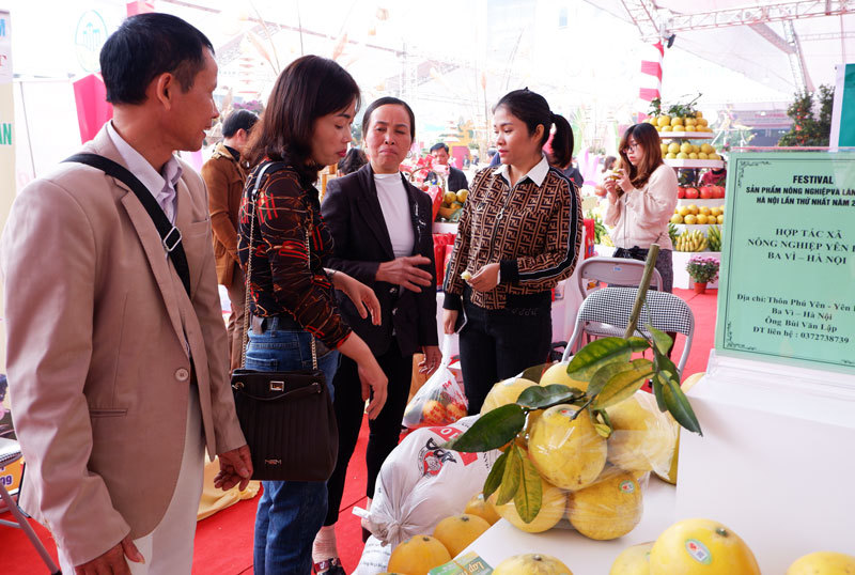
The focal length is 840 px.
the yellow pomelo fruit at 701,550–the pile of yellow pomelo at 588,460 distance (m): 0.22
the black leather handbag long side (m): 0.68
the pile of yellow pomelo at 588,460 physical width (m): 0.29
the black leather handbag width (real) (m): 0.20
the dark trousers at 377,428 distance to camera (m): 2.80
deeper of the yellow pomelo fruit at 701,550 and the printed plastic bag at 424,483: printed plastic bag
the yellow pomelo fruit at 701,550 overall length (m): 0.12
